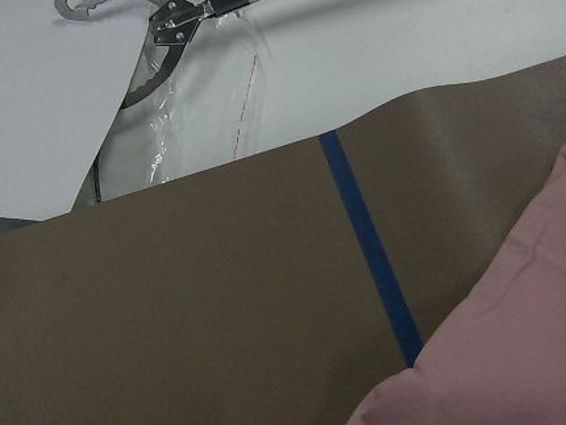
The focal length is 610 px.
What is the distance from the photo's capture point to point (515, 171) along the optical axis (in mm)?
314

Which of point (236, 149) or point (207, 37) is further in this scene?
point (207, 37)

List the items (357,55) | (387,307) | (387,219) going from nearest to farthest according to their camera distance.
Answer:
1. (387,307)
2. (387,219)
3. (357,55)

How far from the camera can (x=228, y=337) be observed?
293 mm

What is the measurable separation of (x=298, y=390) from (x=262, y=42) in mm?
328

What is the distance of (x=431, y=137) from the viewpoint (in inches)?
12.88

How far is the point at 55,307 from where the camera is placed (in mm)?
311

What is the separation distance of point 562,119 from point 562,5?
22.0cm

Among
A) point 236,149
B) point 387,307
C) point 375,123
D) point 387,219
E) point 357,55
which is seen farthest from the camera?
point 357,55

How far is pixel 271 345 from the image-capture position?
28.9 centimetres

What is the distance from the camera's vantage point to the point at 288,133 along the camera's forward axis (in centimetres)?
47.1

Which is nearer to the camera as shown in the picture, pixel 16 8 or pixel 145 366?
pixel 145 366

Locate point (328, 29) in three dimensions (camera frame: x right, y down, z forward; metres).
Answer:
(0.038, -0.153, 0.515)

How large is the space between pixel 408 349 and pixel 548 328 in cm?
6.1

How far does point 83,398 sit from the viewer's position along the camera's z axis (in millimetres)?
288

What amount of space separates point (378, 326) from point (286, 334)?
4.3 centimetres

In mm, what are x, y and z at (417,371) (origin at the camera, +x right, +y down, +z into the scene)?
(59, 70, 275)

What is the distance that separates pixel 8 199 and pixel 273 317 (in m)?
0.216

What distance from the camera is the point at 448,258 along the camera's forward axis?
0.297 metres

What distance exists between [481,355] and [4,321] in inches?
9.24

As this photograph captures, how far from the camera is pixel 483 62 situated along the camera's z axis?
0.480 m

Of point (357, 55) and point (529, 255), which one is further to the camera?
point (357, 55)

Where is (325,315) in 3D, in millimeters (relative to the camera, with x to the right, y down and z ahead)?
(20, 49, 292)
